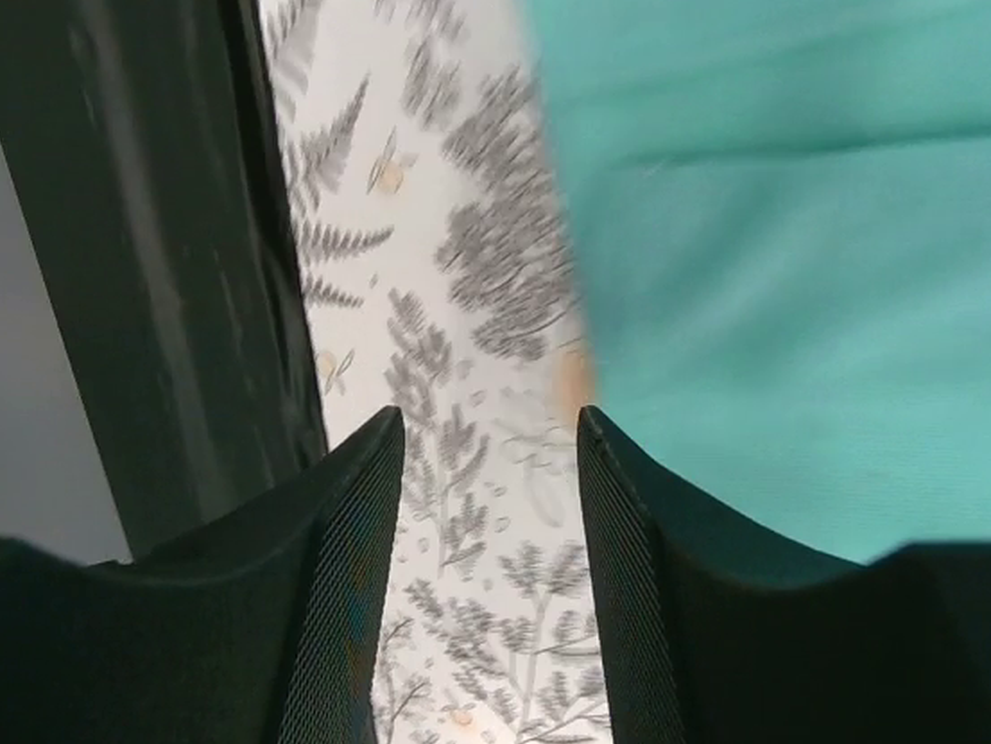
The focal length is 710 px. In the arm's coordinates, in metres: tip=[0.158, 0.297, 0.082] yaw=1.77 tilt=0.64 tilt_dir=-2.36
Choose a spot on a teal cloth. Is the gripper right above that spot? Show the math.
Teal cloth: at (807, 90)
Going straight down, the gripper lands at: (571, 334)
Error right in the image ≈ 0.053 m
Error up in the image ≈ 0.066 m
Image right, in the arm's axes = (cos(yaw), sin(yaw)) = (cos(1.77), sin(1.77)) = (-0.198, 0.980)
Image up, in the arm's axes = (-sin(yaw), cos(yaw)) = (-0.980, -0.198)
Move = error right × image right + error up × image up = 0.053 × (-0.198, 0.980) + 0.066 × (-0.980, -0.198) = (-0.075, 0.039) m
Target = tip + move = (0.158, 0.297) + (-0.075, 0.039) = (0.083, 0.336) m
Length of the move = √((-0.075)² + 0.039²) = 0.085 m
Lined up (within 0.02 m)? 0.085 ≥ 0.02, so no
